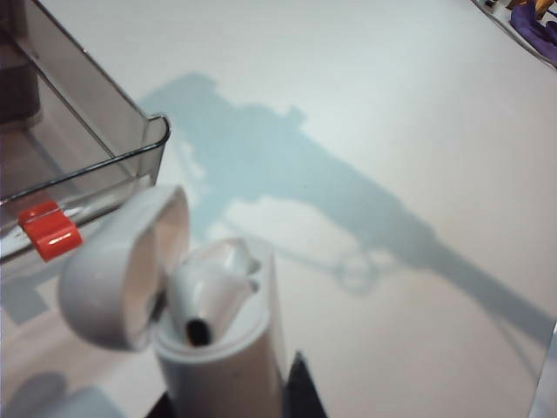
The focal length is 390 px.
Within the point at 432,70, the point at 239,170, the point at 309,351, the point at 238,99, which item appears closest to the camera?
the point at 309,351

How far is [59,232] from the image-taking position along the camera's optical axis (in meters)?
0.155

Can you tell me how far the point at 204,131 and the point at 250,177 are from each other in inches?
2.26

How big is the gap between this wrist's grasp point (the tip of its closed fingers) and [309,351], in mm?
160

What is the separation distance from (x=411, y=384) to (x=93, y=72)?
0.260 m

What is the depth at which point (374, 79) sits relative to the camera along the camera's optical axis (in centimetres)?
50.5

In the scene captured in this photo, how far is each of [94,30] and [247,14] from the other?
0.643 feet

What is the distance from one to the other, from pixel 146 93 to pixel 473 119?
424 mm

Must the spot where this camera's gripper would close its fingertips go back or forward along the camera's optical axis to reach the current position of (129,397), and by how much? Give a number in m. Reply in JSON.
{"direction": "forward", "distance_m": 0.101}

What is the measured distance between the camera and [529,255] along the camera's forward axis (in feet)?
1.283

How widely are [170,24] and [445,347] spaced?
396 millimetres

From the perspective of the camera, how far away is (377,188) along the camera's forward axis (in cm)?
37.1

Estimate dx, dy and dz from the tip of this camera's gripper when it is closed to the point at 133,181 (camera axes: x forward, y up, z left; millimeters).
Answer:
(94, 51, 63)

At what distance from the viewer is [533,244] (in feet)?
1.331

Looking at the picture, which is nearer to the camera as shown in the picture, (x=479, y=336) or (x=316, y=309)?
(x=316, y=309)

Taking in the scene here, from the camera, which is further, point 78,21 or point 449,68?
point 449,68

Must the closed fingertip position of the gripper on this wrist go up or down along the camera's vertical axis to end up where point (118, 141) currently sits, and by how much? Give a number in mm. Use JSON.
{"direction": "up", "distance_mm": 74}

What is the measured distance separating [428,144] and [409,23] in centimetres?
33.6

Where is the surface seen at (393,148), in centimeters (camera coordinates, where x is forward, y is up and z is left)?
(42.3, 6.6, -11.5)

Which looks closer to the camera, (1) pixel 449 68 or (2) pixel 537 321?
(2) pixel 537 321

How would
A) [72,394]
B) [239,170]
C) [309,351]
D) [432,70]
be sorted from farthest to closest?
[432,70] > [239,170] > [309,351] > [72,394]

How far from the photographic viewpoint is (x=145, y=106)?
327mm

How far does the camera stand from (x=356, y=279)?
11.60 inches

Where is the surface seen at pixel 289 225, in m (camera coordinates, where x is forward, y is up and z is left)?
(0.304, -0.012, -0.003)

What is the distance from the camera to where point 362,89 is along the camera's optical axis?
0.479m

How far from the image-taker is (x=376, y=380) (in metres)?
0.249

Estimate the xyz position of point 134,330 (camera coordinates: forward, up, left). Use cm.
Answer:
(6.4, -1.9, 2.4)
